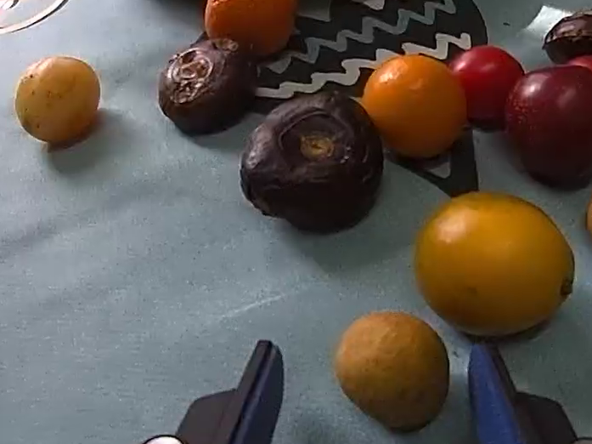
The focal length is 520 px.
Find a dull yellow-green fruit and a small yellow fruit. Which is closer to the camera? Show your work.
Dull yellow-green fruit: pixel (59, 88), depth ≈ 18.1 cm
Small yellow fruit: pixel (390, 356), depth ≈ 11.5 cm
Comparison: 11.5 < 18.1
Answer: small yellow fruit
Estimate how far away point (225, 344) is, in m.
0.14
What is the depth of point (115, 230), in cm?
16.6
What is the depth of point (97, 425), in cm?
12.2
